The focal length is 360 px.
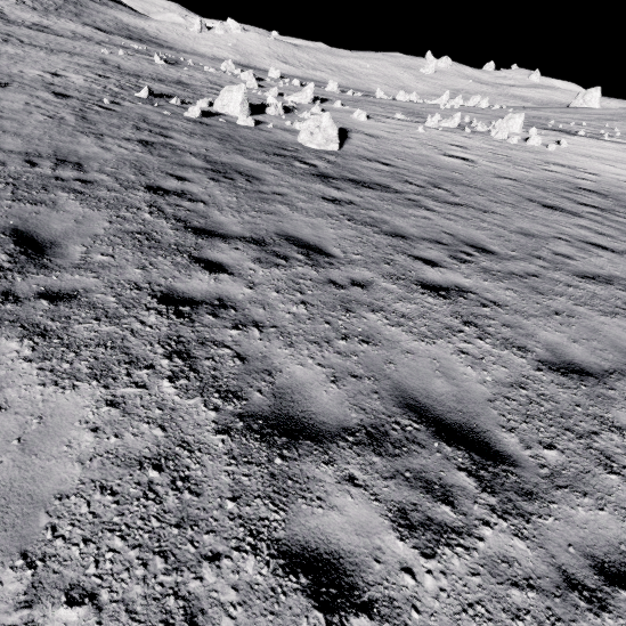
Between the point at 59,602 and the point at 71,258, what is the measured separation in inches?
159

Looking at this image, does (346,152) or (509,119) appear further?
(509,119)

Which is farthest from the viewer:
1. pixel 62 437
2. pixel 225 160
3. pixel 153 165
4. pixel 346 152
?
pixel 346 152

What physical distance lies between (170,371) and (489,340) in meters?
4.25

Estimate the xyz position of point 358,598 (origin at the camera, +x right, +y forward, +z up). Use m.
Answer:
(0.28, 2.39, -1.81)

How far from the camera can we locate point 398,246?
745cm

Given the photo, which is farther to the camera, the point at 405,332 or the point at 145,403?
the point at 405,332

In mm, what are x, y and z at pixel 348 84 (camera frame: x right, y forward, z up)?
(6416, 66839, 42408)

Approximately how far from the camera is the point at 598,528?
321cm

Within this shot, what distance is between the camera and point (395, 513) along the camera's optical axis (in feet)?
9.53

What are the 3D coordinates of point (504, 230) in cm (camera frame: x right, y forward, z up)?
(495, 964, 215)

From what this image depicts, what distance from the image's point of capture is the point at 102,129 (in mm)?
10412

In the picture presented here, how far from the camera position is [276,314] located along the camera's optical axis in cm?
471

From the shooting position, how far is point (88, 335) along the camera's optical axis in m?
3.69

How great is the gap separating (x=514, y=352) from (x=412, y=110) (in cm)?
3064

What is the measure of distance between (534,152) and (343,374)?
74.7 ft

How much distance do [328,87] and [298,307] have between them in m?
43.2

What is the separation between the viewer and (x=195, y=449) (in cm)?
295

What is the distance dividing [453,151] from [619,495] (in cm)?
1825

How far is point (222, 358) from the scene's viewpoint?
385 cm

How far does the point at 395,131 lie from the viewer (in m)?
20.8

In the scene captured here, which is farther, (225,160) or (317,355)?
(225,160)

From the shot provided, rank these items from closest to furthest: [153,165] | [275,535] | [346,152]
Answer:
[275,535] → [153,165] → [346,152]
